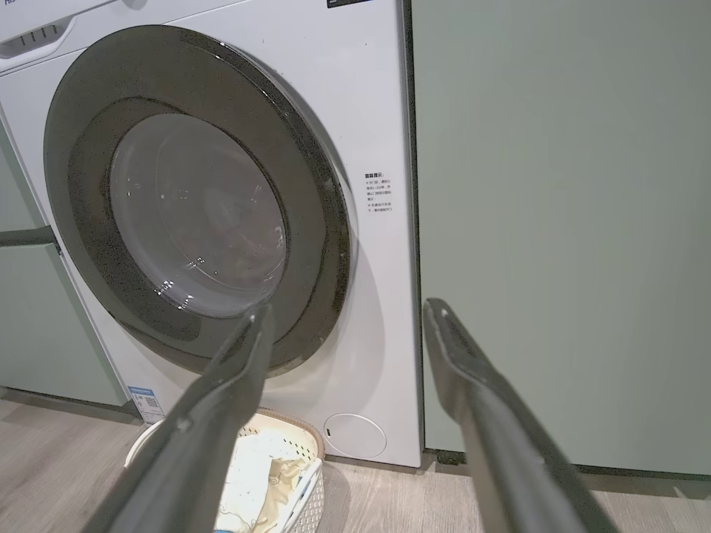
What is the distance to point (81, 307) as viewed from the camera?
0.66m

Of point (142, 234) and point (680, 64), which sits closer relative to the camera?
point (680, 64)

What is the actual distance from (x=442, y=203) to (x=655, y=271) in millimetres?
244

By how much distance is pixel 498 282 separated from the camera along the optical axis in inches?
17.14

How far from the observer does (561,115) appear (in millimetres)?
350

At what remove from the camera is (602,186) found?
369 millimetres

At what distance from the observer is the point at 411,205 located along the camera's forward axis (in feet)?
1.39

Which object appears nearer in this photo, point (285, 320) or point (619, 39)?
point (619, 39)

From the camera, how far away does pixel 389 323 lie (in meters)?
0.49

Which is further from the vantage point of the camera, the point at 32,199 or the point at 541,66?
the point at 32,199

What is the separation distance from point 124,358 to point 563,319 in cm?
73.9

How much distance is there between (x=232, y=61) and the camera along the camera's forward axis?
0.37 m

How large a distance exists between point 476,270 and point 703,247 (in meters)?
0.23

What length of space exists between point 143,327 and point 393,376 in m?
0.40

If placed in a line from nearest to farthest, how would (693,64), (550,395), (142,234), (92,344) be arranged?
1. (693,64)
2. (550,395)
3. (142,234)
4. (92,344)

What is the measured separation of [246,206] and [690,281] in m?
0.54

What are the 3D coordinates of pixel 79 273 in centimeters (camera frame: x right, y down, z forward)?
(-43.7, 1.1, 55.6)

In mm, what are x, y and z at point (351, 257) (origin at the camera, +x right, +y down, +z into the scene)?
(-6, -11, 462)

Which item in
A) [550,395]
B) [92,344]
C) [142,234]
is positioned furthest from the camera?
[92,344]

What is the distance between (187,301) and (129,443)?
45.4 cm

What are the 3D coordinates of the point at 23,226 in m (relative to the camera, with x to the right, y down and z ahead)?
(-0.567, -0.069, 0.590)

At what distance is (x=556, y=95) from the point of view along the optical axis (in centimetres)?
34.4

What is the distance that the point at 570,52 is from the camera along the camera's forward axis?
327 mm
